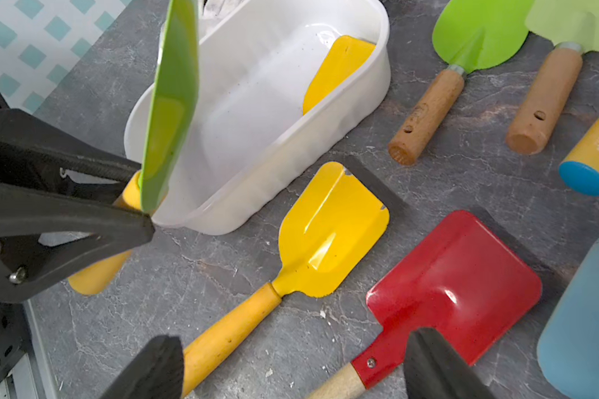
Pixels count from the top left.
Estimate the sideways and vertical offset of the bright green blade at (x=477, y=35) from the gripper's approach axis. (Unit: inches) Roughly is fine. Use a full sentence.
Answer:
Aligning the claw with the bright green blade at (x=477, y=35) in the gripper's frame takes 6 inches to the right and 1 inch up.
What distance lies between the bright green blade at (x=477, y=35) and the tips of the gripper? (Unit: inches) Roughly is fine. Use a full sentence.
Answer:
Measured from the fingertips, the bright green blade at (x=477, y=35) is 12 inches away.
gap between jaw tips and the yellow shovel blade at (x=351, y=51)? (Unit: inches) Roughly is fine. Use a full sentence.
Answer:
The separation between the fingertips and the yellow shovel blade at (x=351, y=51) measures 11 inches.
